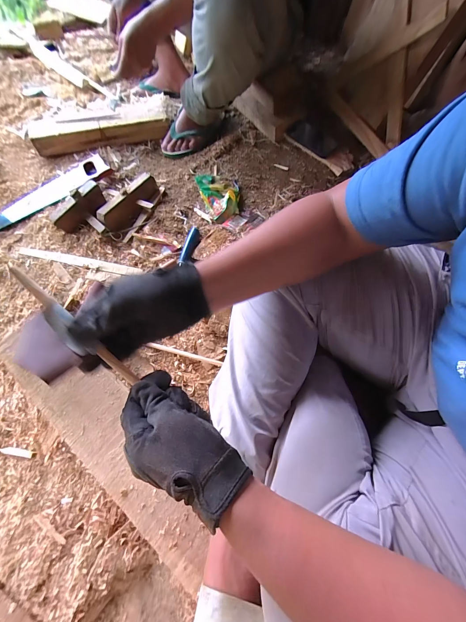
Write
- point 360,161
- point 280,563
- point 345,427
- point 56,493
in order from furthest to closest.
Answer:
point 360,161, point 56,493, point 345,427, point 280,563

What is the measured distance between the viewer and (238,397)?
1.340ft

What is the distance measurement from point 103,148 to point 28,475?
0.862 metres

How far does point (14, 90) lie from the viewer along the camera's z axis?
0.933 m

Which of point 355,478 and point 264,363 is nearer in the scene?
point 355,478

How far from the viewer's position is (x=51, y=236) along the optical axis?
26.22 inches

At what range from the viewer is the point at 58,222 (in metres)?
0.640

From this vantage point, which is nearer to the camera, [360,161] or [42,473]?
[42,473]

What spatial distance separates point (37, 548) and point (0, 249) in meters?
0.652

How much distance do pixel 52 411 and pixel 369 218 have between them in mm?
590

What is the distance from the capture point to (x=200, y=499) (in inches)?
8.58

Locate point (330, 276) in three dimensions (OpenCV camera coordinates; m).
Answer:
(0.146, -0.053, 0.385)

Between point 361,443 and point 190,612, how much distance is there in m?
0.393

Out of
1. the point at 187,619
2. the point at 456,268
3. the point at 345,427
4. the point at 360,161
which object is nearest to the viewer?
the point at 456,268

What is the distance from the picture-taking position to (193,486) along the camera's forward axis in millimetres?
221

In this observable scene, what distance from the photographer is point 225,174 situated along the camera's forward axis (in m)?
0.759

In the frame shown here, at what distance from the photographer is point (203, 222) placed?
697mm

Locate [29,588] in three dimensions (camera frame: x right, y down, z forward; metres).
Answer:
(-0.330, 0.448, 0.428)

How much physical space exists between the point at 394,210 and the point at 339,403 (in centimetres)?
28.0

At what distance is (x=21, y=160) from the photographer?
788 millimetres

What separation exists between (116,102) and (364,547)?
123.5 centimetres

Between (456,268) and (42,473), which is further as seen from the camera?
(42,473)

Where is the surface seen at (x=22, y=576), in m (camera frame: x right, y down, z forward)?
(-0.346, 0.435, 0.434)
